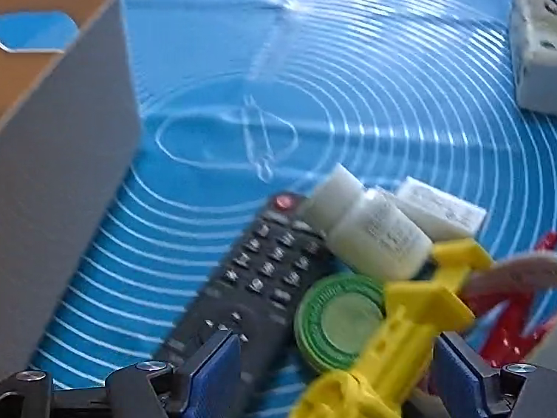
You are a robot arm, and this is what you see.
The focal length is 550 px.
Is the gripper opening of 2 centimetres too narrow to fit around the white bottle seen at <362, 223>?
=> yes
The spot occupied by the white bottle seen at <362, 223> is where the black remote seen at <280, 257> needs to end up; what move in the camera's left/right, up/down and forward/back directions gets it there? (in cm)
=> right 4.0, up 1.7, back 2.0
